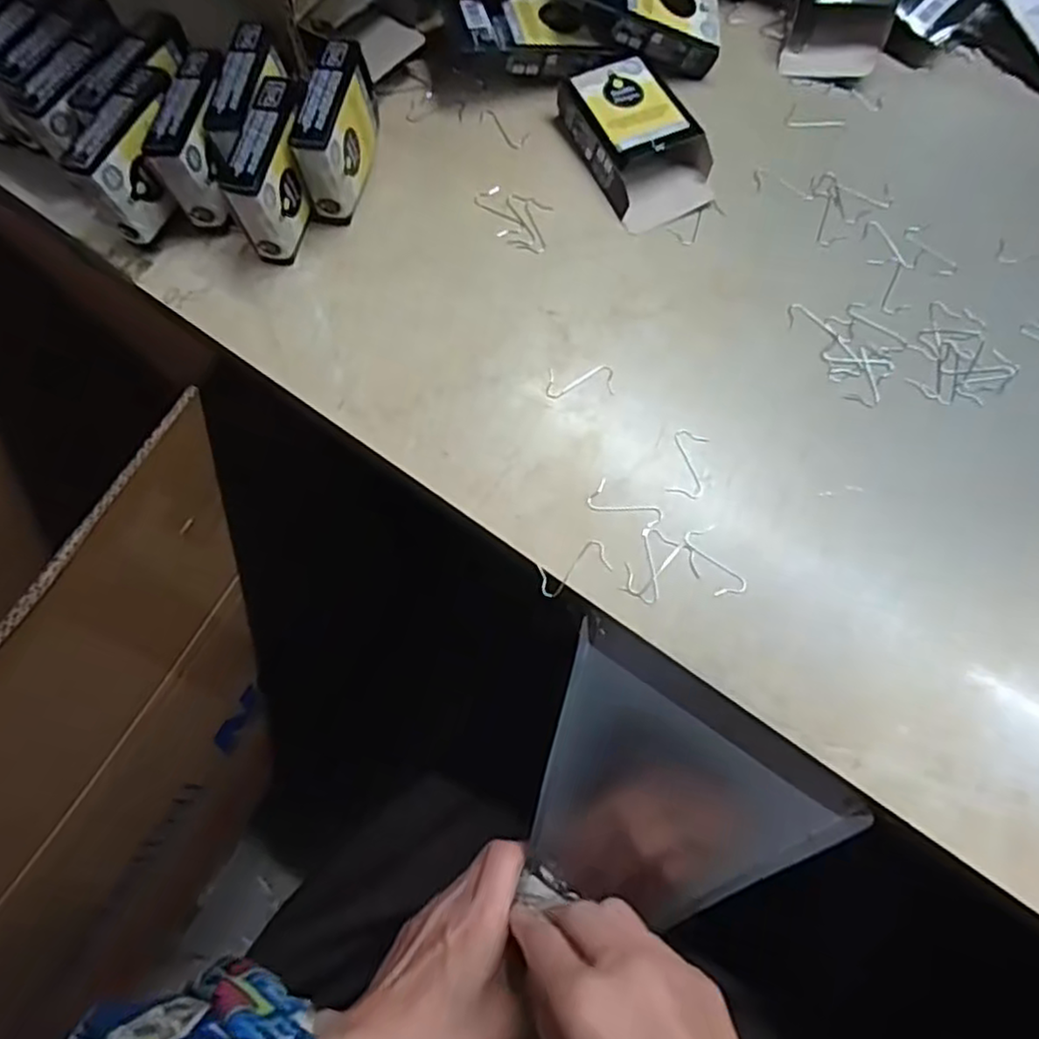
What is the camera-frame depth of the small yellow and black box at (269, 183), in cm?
36.8
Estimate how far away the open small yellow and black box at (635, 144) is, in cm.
39.2
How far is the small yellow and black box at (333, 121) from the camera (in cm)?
37.7
